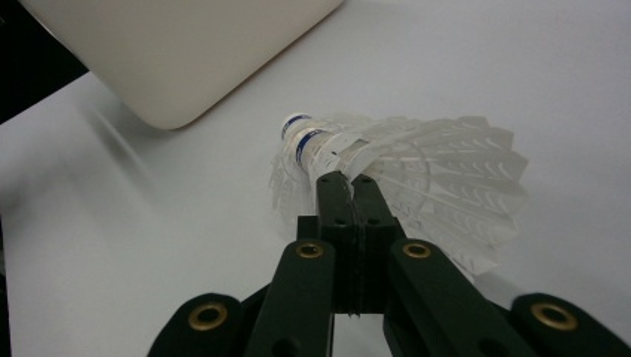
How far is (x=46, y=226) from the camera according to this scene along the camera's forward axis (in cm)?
24.8

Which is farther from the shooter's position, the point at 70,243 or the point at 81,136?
the point at 81,136

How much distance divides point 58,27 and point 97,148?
0.427ft

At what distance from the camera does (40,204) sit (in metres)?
0.271

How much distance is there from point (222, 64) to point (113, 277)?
17.3 cm

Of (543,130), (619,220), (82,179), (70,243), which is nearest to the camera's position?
(619,220)

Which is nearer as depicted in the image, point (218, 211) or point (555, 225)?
point (555, 225)

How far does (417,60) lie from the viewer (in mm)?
237

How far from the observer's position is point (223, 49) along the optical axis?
0.843 ft

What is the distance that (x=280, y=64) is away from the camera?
29.5 cm

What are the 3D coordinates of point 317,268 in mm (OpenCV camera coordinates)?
(1, 19, 67)

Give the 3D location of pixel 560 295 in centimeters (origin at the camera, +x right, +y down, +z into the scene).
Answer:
(9.2, 4.4, 12.1)

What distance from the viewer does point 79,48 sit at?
0.209m

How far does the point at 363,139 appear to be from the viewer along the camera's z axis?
0.133m

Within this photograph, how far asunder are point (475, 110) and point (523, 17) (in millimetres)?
102

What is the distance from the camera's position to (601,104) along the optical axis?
166 mm

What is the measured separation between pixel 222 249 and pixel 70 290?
0.104 m

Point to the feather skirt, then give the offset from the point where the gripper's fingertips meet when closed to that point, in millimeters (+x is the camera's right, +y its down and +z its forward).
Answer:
(447, 171), offset (40, -9, 8)
